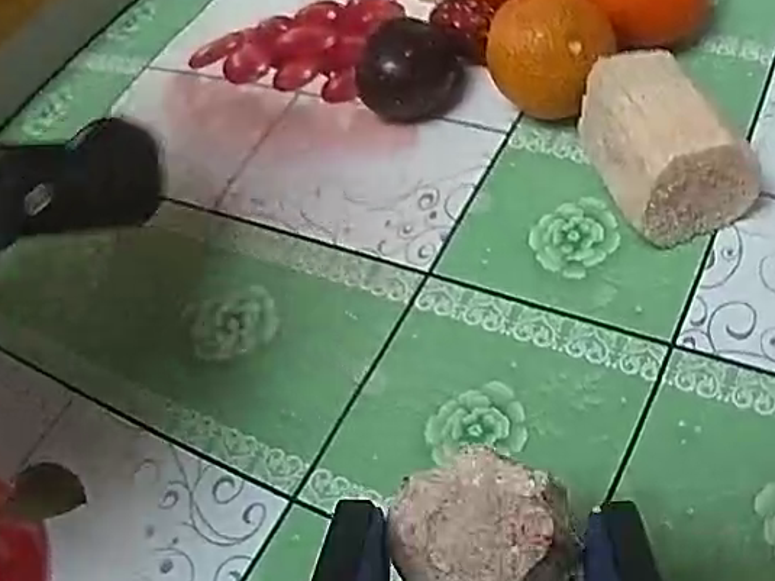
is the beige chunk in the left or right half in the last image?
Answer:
Right.
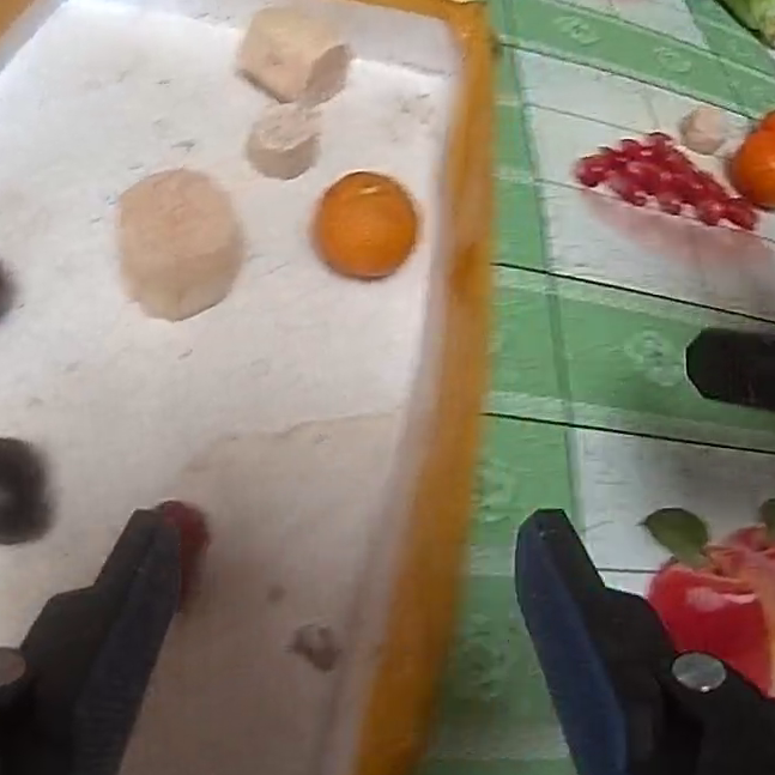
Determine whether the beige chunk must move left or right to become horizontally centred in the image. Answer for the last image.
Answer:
Right.
